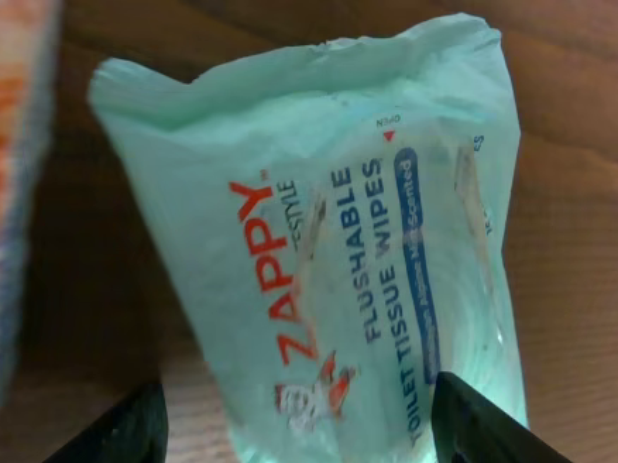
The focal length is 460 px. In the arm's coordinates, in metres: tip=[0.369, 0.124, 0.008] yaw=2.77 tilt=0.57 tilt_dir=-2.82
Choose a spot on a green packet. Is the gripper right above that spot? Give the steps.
Green packet: pixel (319, 163)
Going straight down, the gripper lands at: (288, 420)
Offset right in the image ≈ 0.000 m
Offset up in the image ≈ 0.052 m
Image right, in the arm's axes = (cos(yaw), sin(yaw)) = (cos(2.77), sin(2.77)) = (-0.932, 0.363)
Image up, in the arm's axes = (-sin(yaw), cos(yaw)) = (-0.363, -0.932)
Move = offset right × image right + offset up × image up = 0.000 × (-0.932, 0.363) + 0.052 × (-0.363, -0.932) = (-0.019, -0.048) m
New position = tip + move = (0.369, 0.124) + (-0.019, -0.048) = (0.350, 0.076) m
Length of the move = √((-0.019)² + (-0.048)²) = 0.052 m
Lined up (within 0.02 m)? 0.052 ≥ 0.02, so no
